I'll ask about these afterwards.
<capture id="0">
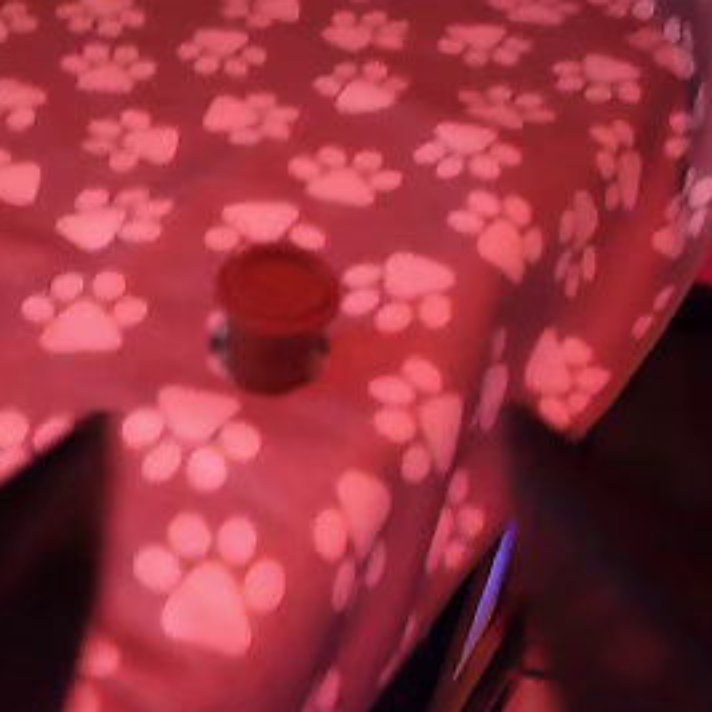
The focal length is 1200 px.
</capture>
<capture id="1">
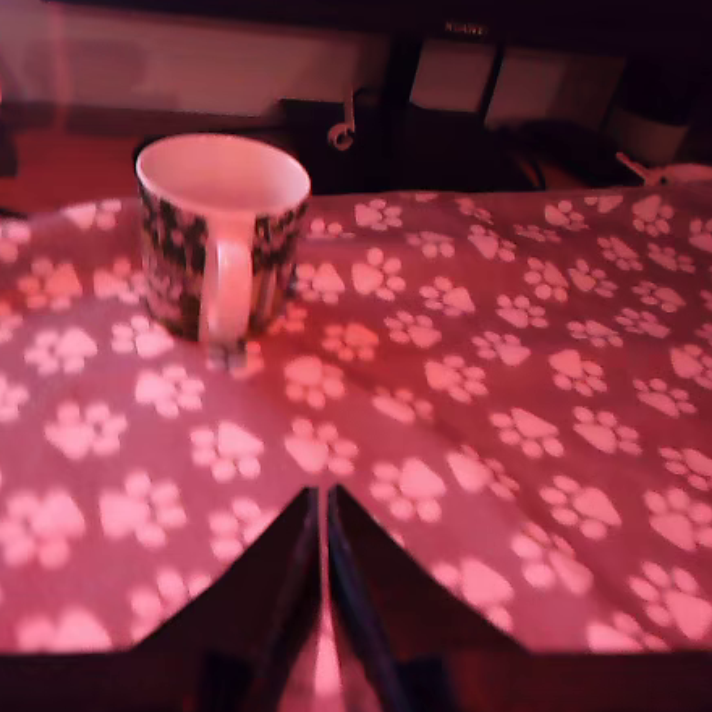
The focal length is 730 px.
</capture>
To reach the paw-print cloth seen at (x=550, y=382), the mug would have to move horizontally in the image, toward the right.
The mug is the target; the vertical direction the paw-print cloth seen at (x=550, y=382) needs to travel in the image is up.
